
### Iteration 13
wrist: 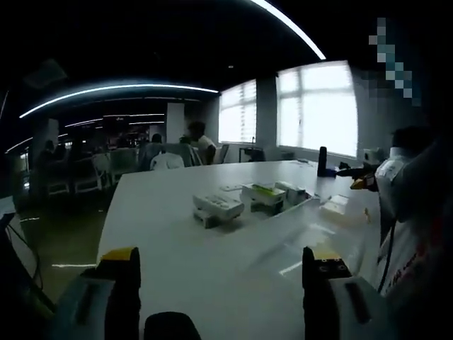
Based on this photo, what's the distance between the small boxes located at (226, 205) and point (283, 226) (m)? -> 0.16
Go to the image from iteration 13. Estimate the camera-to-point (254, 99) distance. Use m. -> 3.37
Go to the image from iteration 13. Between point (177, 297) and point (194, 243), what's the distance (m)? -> 0.14

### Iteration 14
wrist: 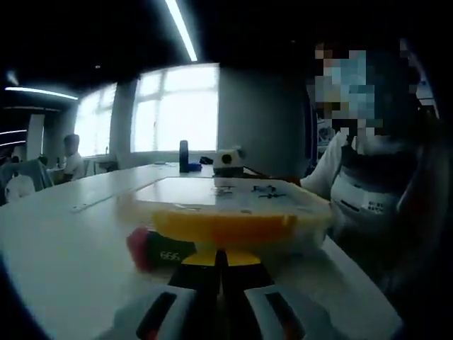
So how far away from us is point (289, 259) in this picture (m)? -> 0.17
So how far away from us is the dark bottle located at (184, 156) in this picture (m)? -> 1.00
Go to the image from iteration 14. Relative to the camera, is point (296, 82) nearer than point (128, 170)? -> no
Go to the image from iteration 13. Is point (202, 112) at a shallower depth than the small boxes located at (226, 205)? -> no
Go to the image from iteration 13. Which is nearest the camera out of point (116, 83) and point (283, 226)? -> point (283, 226)
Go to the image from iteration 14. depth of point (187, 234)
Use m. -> 0.11
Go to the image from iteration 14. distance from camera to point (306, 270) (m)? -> 0.15
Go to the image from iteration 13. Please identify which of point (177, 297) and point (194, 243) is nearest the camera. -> point (177, 297)
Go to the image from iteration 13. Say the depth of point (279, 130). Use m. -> 2.98
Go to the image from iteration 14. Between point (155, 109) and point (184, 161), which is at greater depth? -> point (155, 109)
